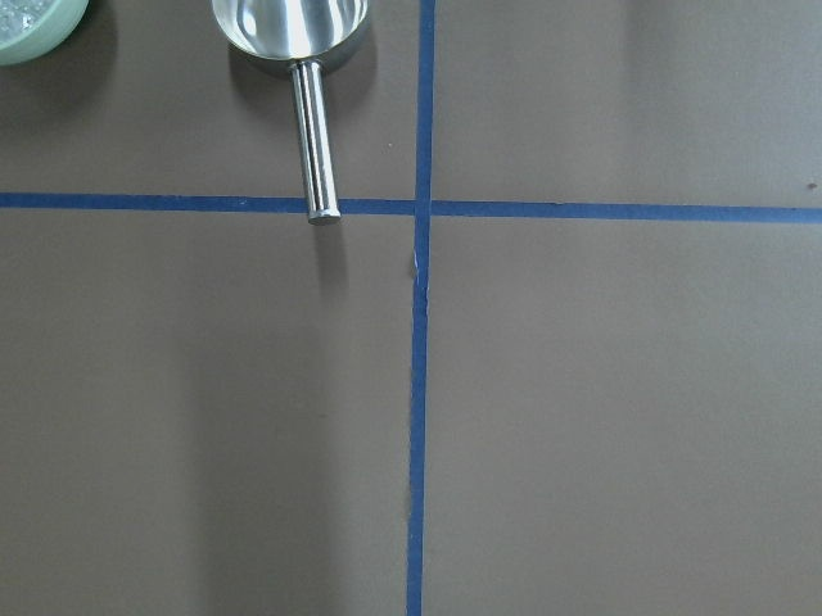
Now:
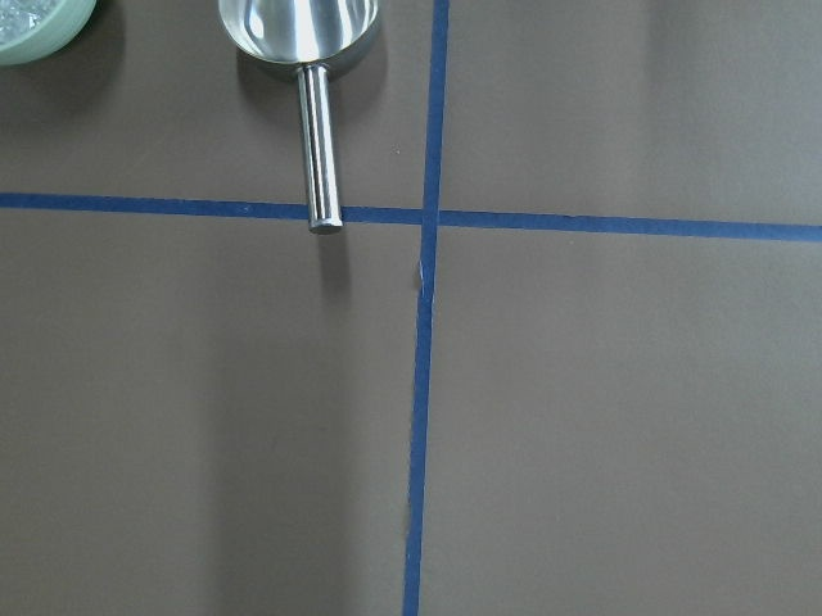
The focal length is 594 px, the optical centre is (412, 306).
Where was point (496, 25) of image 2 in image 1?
[481, 20]
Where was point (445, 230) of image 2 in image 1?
[437, 220]
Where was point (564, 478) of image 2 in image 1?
[558, 455]
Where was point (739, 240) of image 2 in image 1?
[717, 223]
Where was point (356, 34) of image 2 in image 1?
[347, 30]
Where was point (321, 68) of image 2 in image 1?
[315, 64]
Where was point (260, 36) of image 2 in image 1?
[252, 34]
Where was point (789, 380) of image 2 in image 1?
[767, 355]
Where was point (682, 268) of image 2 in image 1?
[665, 251]
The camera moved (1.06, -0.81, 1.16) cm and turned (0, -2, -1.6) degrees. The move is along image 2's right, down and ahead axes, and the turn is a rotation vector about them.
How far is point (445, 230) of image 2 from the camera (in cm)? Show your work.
Same point in image 1: (437, 220)
Lens distortion: small
Corrected for the turn = (437, 220) rotated by (0, 2, 1.6) degrees = (460, 221)
Shift in x = 460 - 445 = 15 px
Pixels from centre = 460 - 412 = 48 px
Depth = (focal length * move right - pixels from centre * move ahead) / shift = (594 * 1.06 - 48 * 1.16) / 15 = (629.64 - 55.68) / 15 = 573.96 / 15 = 38.3 cm
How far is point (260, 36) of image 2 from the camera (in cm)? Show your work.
Same point in image 1: (252, 34)
Lens distortion: small
Corrected for the turn = (252, 34) rotated by (0, 2, 1.6) degrees = (282, 32)
Shift in x = 282 - 260 = 22 px
Pixels from centre = 282 - 412 = -130 px
Depth = (focal length * move right - pixels from centre * move ahead) / shift = (594 * 1.06 - (-130) * 1.16) / 22 = (629.64 - (-150.8)) / 22 = 780.44 / 22 = 35.5 cm
